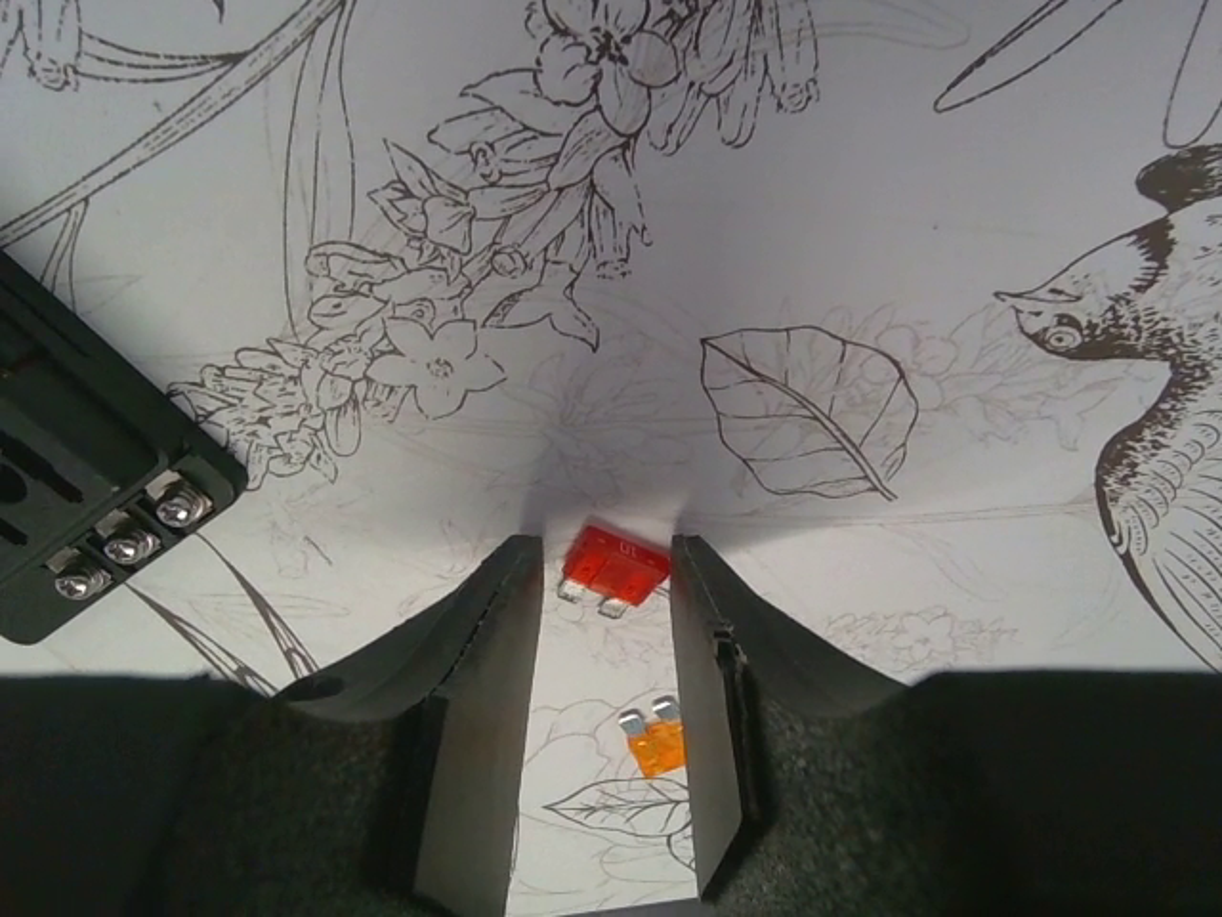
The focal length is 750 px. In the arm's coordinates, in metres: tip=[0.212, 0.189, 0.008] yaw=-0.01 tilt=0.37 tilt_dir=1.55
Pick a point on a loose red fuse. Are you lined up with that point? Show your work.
Loose red fuse: pixel (613, 566)
Spot straight below the gripper: (588, 553)
Offset right in the picture ~ 0.005 m
Offset up in the picture ~ -0.003 m
Picture right, in the arm's axes = (cos(yaw), sin(yaw)) = (cos(-0.01), sin(-0.01)) = (1.000, -0.010)
Picture up, in the arm's axes = (-sin(yaw), cos(yaw)) = (0.010, 1.000)
Move = offset right * picture right + offset up * picture up = 0.005 * (1.000, -0.010) + (-0.003) * (0.010, 1.000) = (0.005, -0.003) m
Target = tip + move = (0.212, 0.189) + (0.005, -0.003) = (0.217, 0.186) m
Length of the move = sqrt(0.005**2 + (-0.003)**2) = 0.006 m
Lined up (within 0.02 m)? 0.006 < 0.02, so yes
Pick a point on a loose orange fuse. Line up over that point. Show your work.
Loose orange fuse: pixel (653, 738)
Spot straight below the gripper: (588, 553)
Offset right in the picture ~ 0.015 m
Offset up in the picture ~ -0.057 m
Picture right, in the arm's axes = (cos(yaw), sin(yaw)) = (cos(-0.01), sin(-0.01)) = (1.000, -0.010)
Picture up, in the arm's axes = (-sin(yaw), cos(yaw)) = (0.010, 1.000)
Move = offset right * picture right + offset up * picture up = 0.015 * (1.000, -0.010) + (-0.057) * (0.010, 1.000) = (0.014, -0.057) m
Target = tip + move = (0.212, 0.189) + (0.014, -0.057) = (0.226, 0.132) m
Length of the move = sqrt(0.014**2 + (-0.057)**2) = 0.059 m
Already lined up (within 0.02 m)? 0.059 >= 0.02, so no
